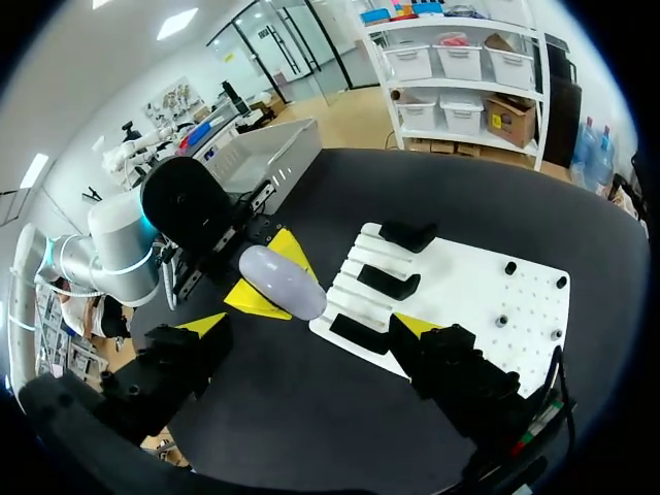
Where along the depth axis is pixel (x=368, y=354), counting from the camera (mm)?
The camera is 193 mm from pixel (x=368, y=354).
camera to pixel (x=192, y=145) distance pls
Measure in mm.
Roughly 1615 mm from the viewpoint.
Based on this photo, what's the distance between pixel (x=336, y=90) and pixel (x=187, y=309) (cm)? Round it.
Estimated: 366 cm.
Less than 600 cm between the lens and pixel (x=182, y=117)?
yes
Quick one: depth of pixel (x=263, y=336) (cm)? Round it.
26 cm from the camera.
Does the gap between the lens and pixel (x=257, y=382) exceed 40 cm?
no
